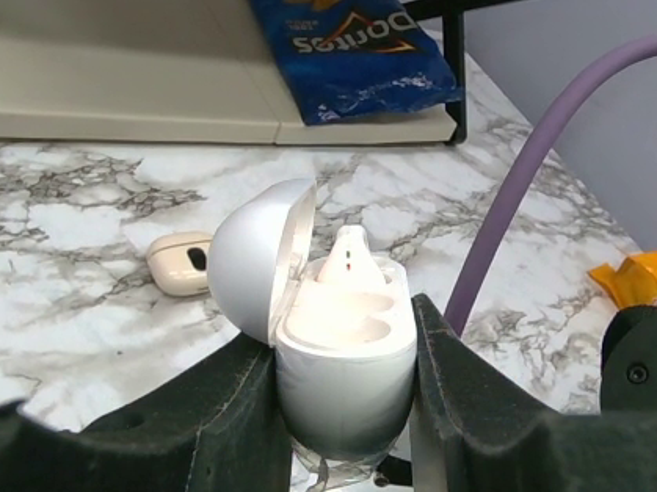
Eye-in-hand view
1. Of the point at (450,88) and the point at (524,82), which one is farther from the camera?
That would be the point at (524,82).
2. Of the point at (341,282) and the point at (513,301), which one is farther from the camera?
That would be the point at (513,301).
3. Of the point at (386,71) and the point at (8,144), which one is farther from the camera?
That would be the point at (386,71).
4. In this picture, how far from the camera is the point at (206,209)?
It's 48.5 centimeters away.
5. Checking: how far is the point at (206,209) from the point at (450,88)?
Around 29.0 centimeters, point to point.
6. Measure the straight-line distance from the point at (8,144) to the point at (386,71).
The distance is about 33.9 centimeters.
